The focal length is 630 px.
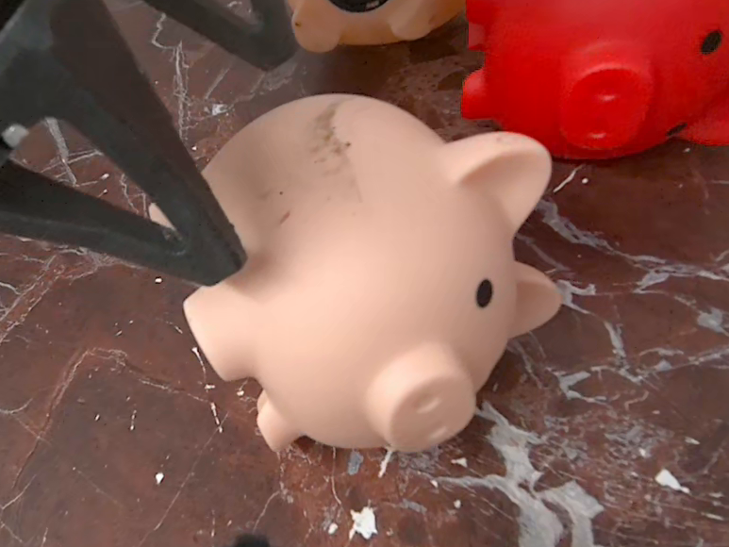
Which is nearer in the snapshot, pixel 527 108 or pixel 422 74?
pixel 527 108

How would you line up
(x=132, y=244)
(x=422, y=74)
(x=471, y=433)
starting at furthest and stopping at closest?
(x=422, y=74) → (x=471, y=433) → (x=132, y=244)

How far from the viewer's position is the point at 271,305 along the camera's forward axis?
0.177 m

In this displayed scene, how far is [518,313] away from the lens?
224mm

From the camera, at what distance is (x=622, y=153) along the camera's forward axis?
28.6 centimetres

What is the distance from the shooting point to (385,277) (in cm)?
17.5

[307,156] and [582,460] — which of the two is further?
[582,460]

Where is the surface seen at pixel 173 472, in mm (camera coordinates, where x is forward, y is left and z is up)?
(246, 78, -74)

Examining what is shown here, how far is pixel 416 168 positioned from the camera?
187 mm

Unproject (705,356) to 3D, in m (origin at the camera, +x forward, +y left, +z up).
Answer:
(0.244, -0.112, -0.026)

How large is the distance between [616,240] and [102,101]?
22.2cm

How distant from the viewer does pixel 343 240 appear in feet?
0.577

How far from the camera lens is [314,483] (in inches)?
9.28

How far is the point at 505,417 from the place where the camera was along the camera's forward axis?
0.789 ft

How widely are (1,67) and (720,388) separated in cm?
23.4

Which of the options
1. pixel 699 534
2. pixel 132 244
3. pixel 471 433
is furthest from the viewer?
pixel 471 433

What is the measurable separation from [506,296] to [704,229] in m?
0.115

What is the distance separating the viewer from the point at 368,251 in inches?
6.91

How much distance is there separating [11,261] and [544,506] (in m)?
0.292

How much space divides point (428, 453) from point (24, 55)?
0.184 meters

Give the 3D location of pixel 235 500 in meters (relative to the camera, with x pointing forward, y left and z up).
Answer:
(0.235, 0.050, -0.079)

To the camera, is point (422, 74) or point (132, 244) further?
point (422, 74)

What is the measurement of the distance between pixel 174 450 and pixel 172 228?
12.7 cm
